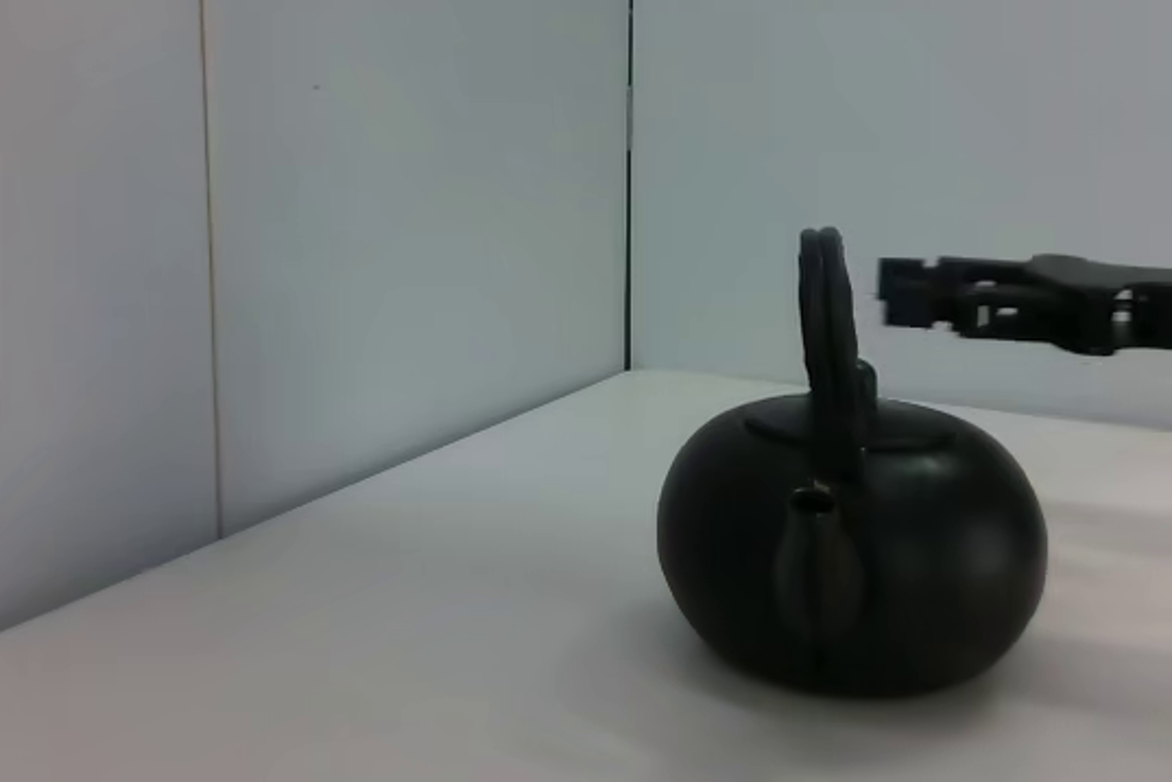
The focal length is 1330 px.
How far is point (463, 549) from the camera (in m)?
0.611
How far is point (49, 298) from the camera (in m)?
0.546
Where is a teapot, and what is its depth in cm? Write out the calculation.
Pixel: (850, 553)
Edge pixels: (685, 615), (943, 413)
Span in pixels = √((943 − 685)² + (615 − 413)²) = 328 px
True span ≈ 11.4 cm
Depth = focal length × true span ÷ span in pixels = 1330 × 11.4 ÷ 328 = 46.2 cm
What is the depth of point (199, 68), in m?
0.599
